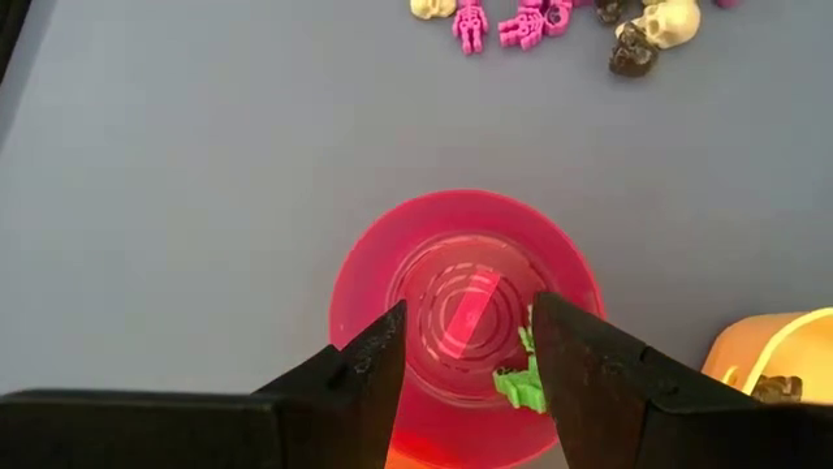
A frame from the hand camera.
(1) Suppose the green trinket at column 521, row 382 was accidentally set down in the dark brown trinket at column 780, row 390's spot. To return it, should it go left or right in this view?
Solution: left
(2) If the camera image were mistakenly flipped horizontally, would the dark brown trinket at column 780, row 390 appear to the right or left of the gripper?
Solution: left
